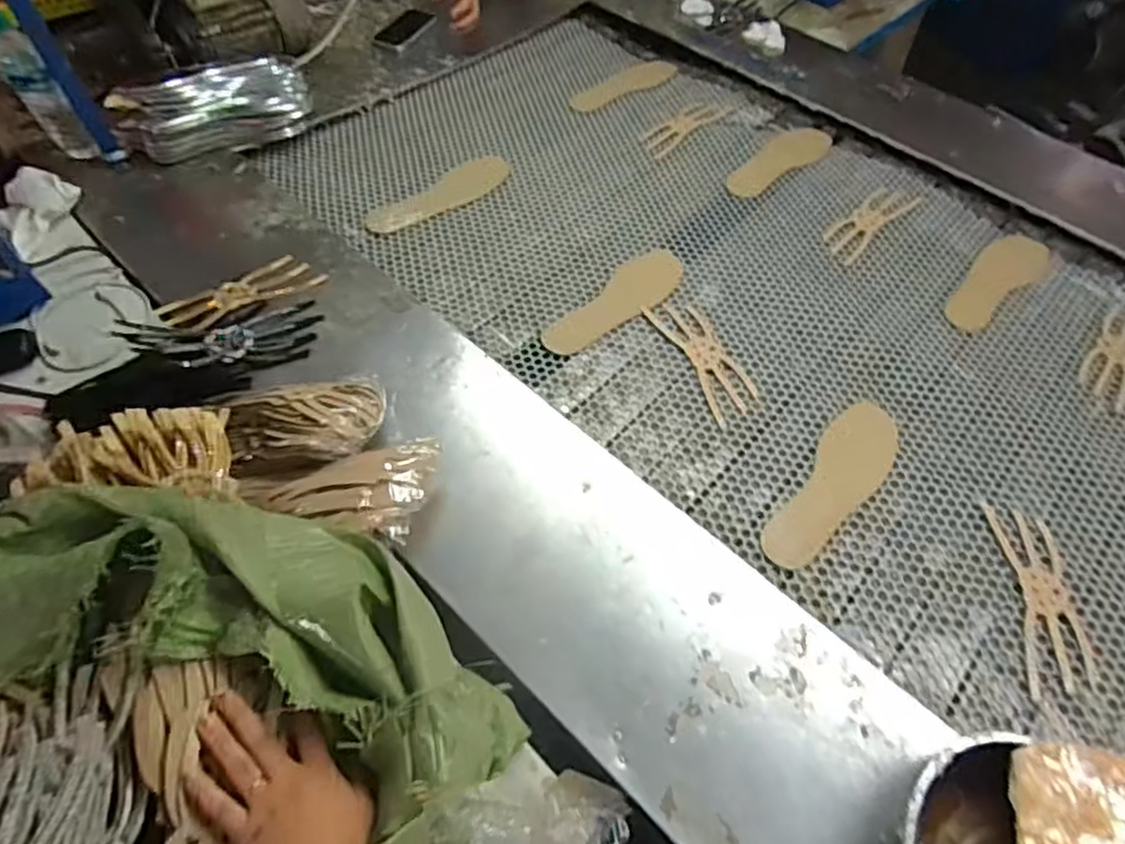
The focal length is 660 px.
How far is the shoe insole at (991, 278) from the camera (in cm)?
103.9
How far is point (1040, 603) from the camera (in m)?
0.732
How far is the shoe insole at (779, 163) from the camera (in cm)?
120.5
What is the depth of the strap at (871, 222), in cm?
110.4
